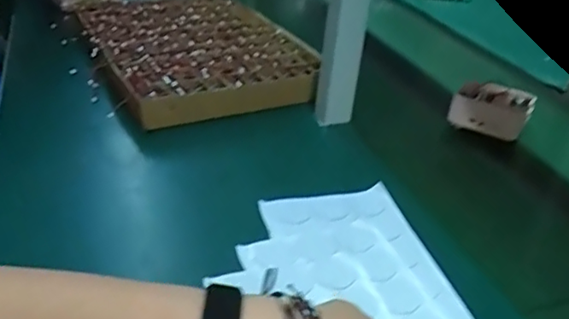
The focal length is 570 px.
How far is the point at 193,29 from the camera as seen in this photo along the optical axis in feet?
2.88

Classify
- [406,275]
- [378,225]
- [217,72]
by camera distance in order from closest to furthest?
1. [406,275]
2. [378,225]
3. [217,72]

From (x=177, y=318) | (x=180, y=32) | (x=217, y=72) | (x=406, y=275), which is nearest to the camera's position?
(x=177, y=318)

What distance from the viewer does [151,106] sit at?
67.8cm

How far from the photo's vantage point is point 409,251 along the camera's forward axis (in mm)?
544

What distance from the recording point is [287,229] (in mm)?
557

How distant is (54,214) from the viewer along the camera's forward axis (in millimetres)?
659

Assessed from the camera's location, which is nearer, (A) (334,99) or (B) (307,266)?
(B) (307,266)

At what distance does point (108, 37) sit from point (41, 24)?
13.5 centimetres

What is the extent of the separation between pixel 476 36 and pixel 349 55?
30.18 inches

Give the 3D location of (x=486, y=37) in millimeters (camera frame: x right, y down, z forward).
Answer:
(475, -286, 1348)

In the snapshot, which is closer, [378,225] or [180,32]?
[378,225]

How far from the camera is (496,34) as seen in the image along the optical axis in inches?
52.83

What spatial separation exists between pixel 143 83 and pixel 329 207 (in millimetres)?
292

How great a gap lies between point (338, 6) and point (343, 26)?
0.076ft

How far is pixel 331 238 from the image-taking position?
1.805 ft

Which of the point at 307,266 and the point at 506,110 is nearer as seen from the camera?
the point at 307,266

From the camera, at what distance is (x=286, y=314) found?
30.8 cm

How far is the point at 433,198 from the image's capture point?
0.87 meters

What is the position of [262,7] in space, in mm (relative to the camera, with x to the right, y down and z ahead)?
(-68, -475, 1785)

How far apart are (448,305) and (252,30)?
0.55 m

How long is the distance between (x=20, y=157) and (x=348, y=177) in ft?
1.35

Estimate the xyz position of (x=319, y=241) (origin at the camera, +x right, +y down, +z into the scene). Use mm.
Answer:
(33, 78, 544)
